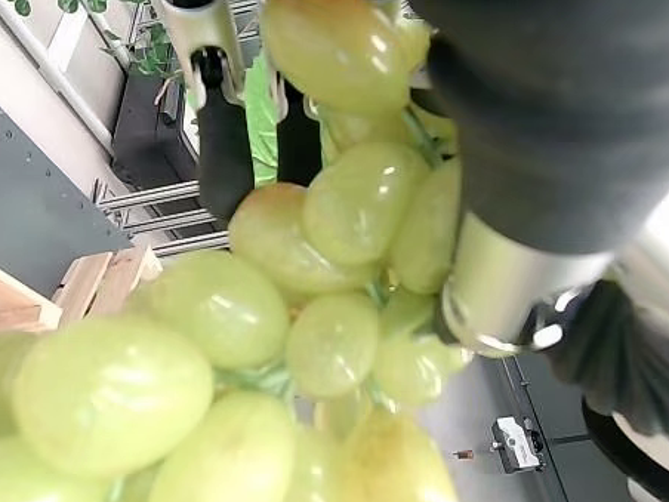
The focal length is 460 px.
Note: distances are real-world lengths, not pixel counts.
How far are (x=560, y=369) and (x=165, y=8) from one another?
0.141 metres

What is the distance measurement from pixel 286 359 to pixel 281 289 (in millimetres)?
15

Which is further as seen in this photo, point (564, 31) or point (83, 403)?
point (83, 403)

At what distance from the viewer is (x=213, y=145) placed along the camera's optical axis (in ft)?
0.401

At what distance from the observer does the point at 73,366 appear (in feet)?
0.241

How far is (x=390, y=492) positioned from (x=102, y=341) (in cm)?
6.4

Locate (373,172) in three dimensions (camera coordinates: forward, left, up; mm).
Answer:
(93, -8, 16)

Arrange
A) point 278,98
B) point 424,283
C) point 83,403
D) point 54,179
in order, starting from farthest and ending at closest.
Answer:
point 54,179, point 278,98, point 424,283, point 83,403

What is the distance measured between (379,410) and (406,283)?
0.103 feet

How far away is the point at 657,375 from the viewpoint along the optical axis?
4.48 inches

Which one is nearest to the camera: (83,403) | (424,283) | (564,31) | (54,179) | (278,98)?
(564,31)

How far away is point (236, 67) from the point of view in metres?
0.123

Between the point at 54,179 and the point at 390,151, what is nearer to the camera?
the point at 390,151

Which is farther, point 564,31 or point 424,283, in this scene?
point 424,283

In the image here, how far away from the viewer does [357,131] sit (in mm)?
102

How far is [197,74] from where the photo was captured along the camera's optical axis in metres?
0.119

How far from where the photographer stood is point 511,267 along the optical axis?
77 mm

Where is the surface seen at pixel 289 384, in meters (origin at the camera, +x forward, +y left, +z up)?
(0.098, 0.009, -0.028)

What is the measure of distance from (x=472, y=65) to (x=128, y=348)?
0.068 meters

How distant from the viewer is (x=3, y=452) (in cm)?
7.4

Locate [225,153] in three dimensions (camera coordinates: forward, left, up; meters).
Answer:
(0.122, 0.029, 0.026)

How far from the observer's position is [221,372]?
0.092 meters

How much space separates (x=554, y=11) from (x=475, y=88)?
0.048 feet
